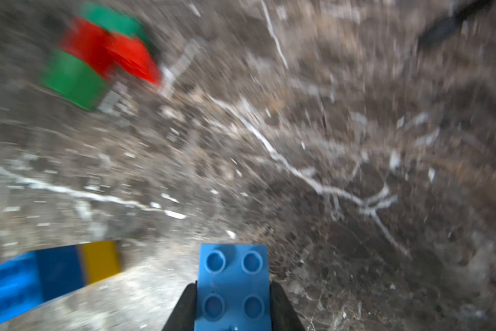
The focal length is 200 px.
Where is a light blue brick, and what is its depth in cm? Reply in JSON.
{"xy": [233, 325], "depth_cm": 7.9}
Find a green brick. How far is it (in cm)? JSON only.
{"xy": [68, 77], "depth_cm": 19.9}
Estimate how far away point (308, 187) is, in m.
0.18
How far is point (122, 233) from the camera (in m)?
0.20
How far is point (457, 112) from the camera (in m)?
0.18
